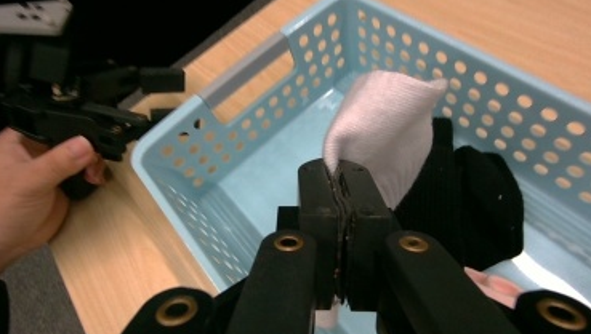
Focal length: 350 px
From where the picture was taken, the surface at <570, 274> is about 22 centimeters away.
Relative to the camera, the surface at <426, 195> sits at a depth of 24 centimeters.
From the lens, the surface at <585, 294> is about 21 centimeters away.
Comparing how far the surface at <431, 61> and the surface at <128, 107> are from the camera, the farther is the surface at <128, 107>.
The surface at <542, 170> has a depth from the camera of 23 centimeters.
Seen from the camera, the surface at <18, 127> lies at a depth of 25 centimeters.
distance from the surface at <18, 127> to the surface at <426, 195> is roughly 29 centimeters
